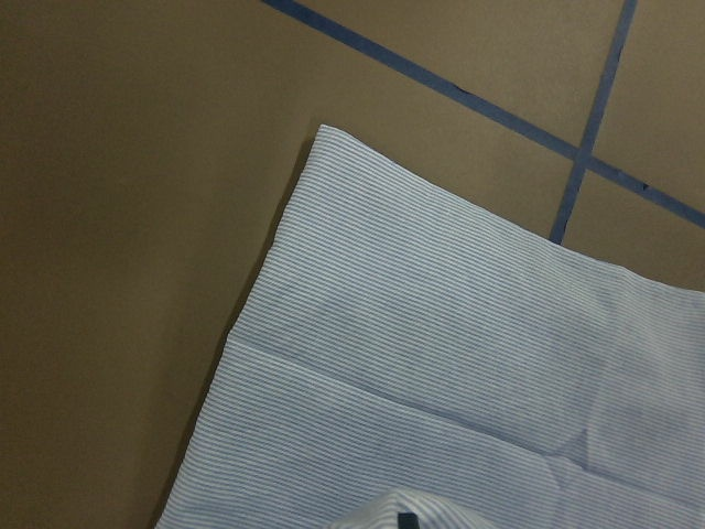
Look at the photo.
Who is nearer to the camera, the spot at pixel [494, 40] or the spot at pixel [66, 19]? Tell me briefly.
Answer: The spot at pixel [66, 19] is the nearer one.
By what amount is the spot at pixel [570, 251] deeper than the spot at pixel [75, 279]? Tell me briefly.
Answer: About 6 centimeters further away.
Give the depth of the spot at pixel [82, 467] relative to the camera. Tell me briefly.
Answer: I'd estimate 27 centimeters.
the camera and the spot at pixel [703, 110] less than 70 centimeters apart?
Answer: Yep.
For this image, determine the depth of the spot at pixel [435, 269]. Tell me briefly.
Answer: Close to 31 centimeters.
